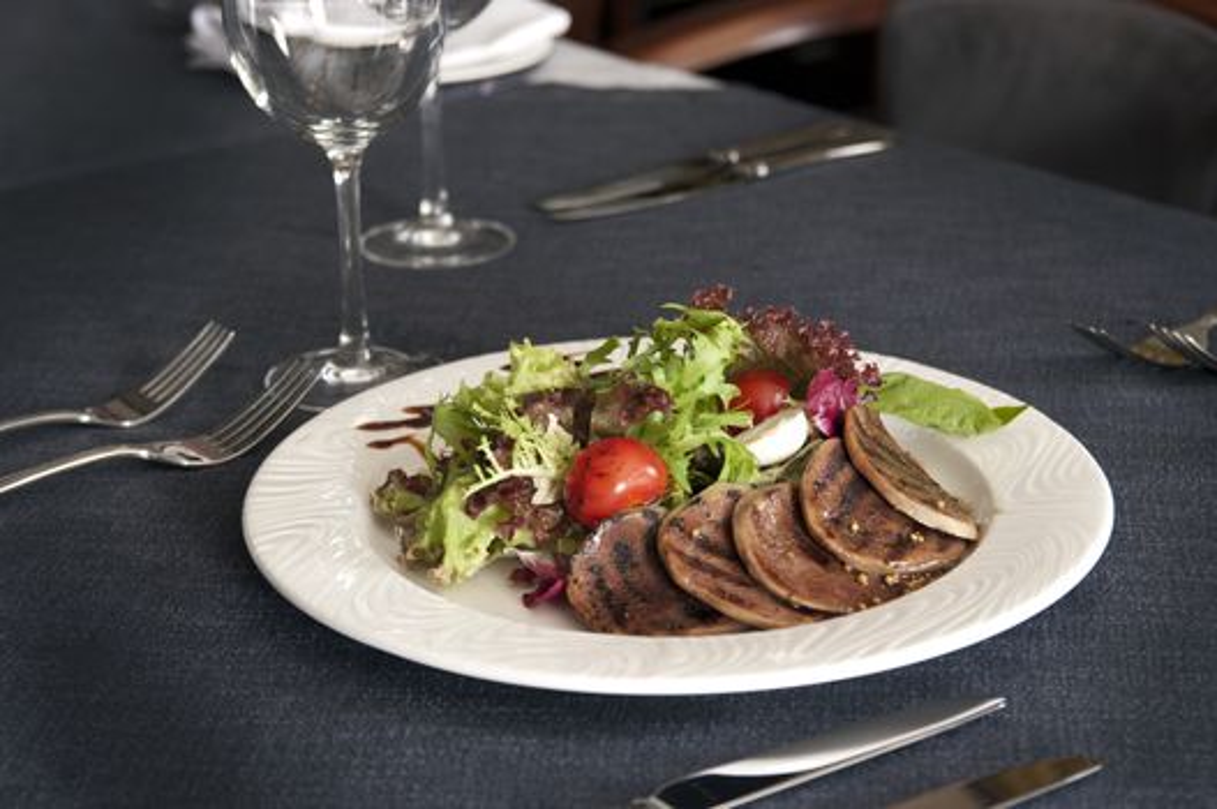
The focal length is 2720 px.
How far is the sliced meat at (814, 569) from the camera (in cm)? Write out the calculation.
Opposite edges: (749, 489), (872, 607)
Real span across the line of sight ≈ 5.2 cm
Span in the image = sqrt((872 - 749)^2 + (607 - 489)^2) = 170 px
Distance = focal length * real span / span in the image = 2720 * 5.2 / 170 = 83.2 cm
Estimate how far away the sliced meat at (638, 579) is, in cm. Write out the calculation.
Opposite edges: (579, 622), (736, 622)
Real span across the line of sight ≈ 4.8 cm
Span in the image = 736 - 579 = 157 px
Distance = focal length * real span / span in the image = 2720 * 4.8 / 157 = 83.2 cm
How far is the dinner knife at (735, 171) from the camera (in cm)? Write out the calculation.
Opposite edges: (539, 211), (884, 129)
Real span across the line of sight ≈ 16.1 cm
Span in the image = sqrt((884 - 539)^2 + (211 - 129)^2) = 355 px
Distance = focal length * real span / span in the image = 2720 * 16.1 / 355 = 123.4 cm
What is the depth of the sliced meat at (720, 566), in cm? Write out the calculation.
Opposite edges: (710, 488), (787, 627)
Real span across the line of sight ≈ 4.9 cm
Span in the image = sqrt((787 - 710)^2 + (627 - 488)^2) = 159 px
Distance = focal length * real span / span in the image = 2720 * 4.9 / 159 = 83.8 cm
